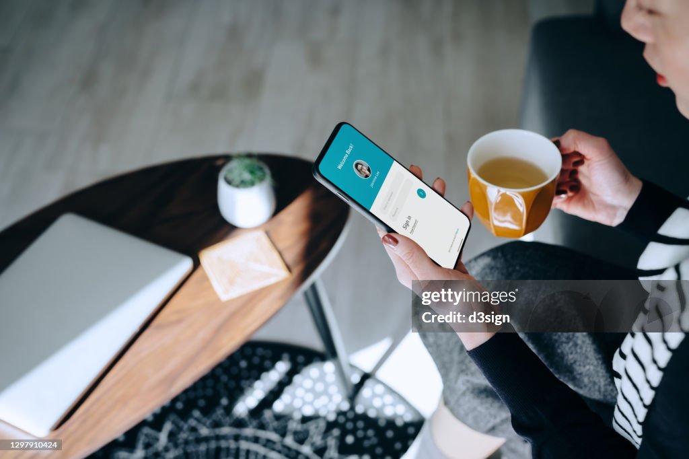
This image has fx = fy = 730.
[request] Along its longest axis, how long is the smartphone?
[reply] Roughly 15.2 centimetres
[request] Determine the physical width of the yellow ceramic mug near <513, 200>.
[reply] Roughly 9.6 centimetres
